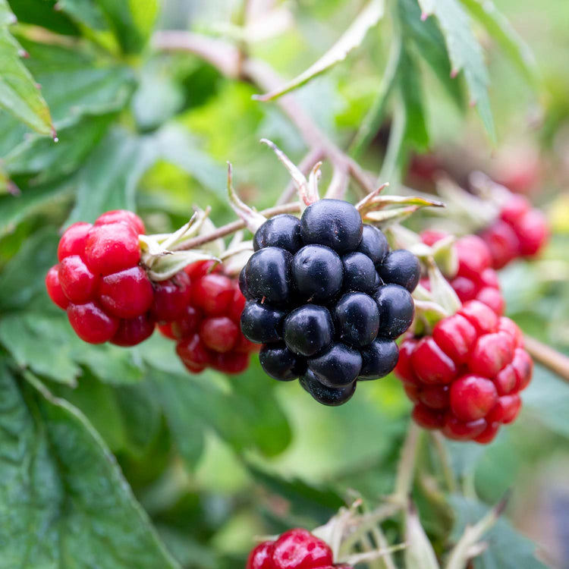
The width of the blackberry seen at [327, 300] is 23 mm.
